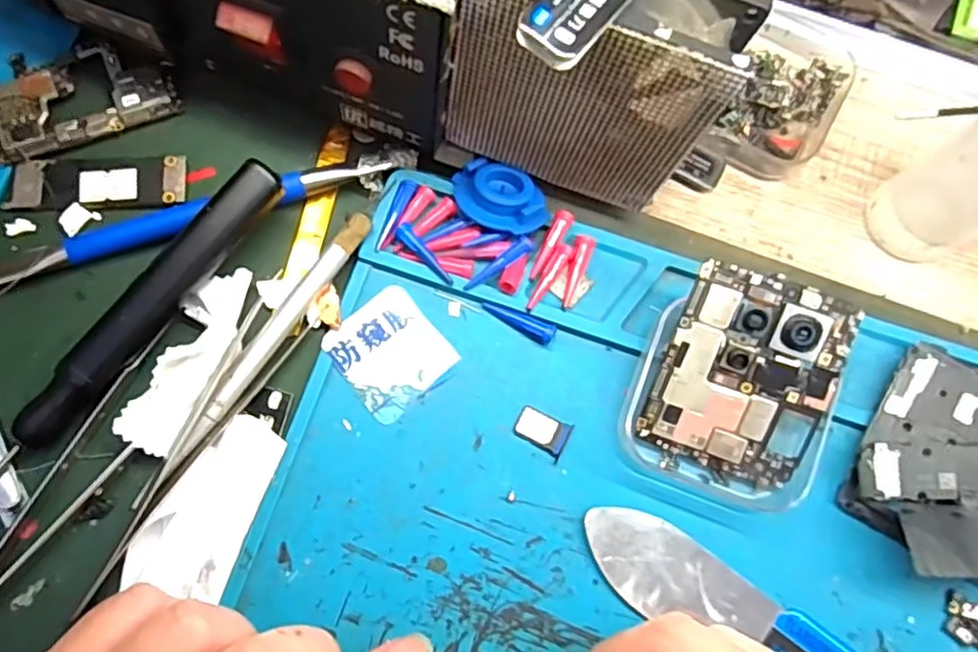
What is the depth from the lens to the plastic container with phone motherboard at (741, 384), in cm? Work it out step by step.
Opposite edges: (779, 274), (708, 497)
Actual size parallel to the image plane ≈ 7.9 cm
Apparent size = √((779 − 708)² + (497 − 274)²) = 234 px
Focal length ≈ 660 px
Depth = focal length × actual size / apparent size = 660 × 7.9 / 234 = 22.3 cm
